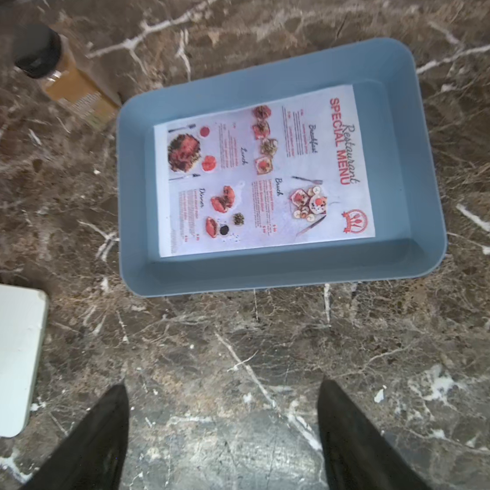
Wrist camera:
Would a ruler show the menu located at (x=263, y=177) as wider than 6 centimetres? yes
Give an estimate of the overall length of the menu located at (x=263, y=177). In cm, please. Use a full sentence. Based on the photo, the length of the menu located at (x=263, y=177) is estimated at 20.8 centimetres.
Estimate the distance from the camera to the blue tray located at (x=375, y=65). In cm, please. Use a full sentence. The depth of the blue tray located at (x=375, y=65) is 26.3 centimetres.
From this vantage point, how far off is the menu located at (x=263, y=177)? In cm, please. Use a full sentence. Measured from the camera, the menu located at (x=263, y=177) is 29.2 centimetres away.
